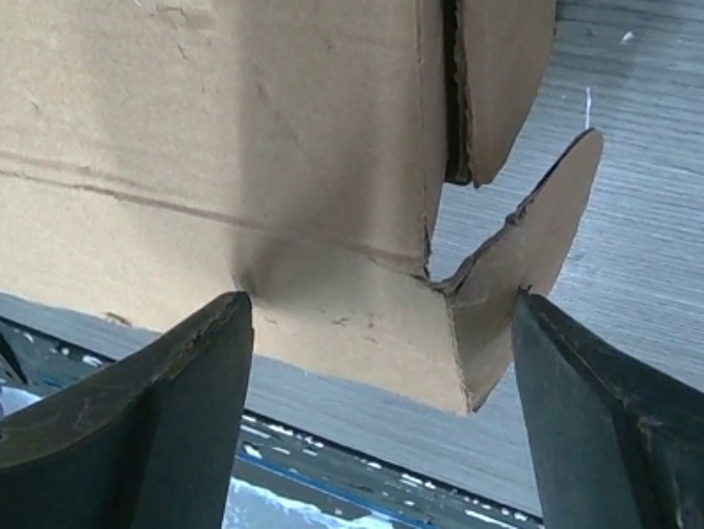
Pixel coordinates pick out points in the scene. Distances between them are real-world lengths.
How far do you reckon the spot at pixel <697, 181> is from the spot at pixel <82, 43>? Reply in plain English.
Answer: The distance is about 0.156 meters.
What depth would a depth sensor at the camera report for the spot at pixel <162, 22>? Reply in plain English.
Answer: 0.116 meters.
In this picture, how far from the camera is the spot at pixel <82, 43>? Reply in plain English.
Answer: Approximately 0.129 meters.
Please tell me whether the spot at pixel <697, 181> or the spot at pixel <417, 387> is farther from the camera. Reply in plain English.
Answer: Probably the spot at pixel <697, 181>.
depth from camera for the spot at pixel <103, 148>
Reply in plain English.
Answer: 0.143 meters, roughly.
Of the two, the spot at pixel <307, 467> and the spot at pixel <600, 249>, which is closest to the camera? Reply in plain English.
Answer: The spot at pixel <600, 249> is nearer.
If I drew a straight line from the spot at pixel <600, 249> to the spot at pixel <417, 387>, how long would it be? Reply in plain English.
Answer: roughly 0.103 meters
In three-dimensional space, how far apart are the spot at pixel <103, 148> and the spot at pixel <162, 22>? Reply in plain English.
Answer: I'd say 0.037 meters.
